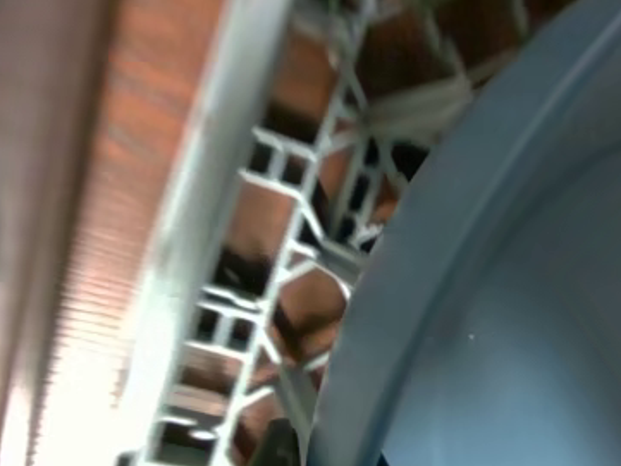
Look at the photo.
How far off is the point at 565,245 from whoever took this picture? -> 126 mm.
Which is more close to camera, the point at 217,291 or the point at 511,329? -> The closer one is the point at 511,329.
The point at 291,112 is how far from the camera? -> I'd estimate 220 mm.
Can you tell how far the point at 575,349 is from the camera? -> It's roughly 133 mm from the lens.
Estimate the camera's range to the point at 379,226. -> 226 mm or so.
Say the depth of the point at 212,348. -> The depth is 216 mm.
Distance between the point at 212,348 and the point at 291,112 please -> Just about 97 mm.
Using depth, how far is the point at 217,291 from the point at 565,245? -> Around 130 mm.
